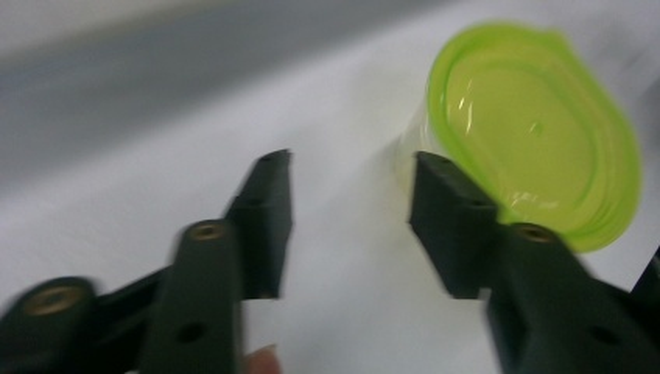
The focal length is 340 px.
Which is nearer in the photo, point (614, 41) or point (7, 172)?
point (7, 172)

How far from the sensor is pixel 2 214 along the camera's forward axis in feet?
0.416

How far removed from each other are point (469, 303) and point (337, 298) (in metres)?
0.072

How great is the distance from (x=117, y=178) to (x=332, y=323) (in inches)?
4.41

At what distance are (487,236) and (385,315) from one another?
0.097m

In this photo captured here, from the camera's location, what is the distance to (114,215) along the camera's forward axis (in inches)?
5.44

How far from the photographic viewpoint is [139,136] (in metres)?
0.151

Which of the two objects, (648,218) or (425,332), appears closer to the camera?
(425,332)

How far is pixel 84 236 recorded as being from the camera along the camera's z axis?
0.133 metres

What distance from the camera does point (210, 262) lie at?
0.066 metres

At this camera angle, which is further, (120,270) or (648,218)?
(648,218)

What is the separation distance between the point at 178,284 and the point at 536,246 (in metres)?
0.070

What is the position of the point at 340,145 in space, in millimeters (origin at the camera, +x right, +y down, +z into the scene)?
(5, -22, 181)

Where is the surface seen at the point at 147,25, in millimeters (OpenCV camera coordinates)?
(-88, -78, 161)

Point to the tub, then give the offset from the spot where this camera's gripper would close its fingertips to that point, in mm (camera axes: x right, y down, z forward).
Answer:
(537, 133), offset (90, -20, 46)

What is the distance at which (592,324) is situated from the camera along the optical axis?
0.170 feet

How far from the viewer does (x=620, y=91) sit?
27.9 cm

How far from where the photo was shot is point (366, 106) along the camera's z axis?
0.638 feet
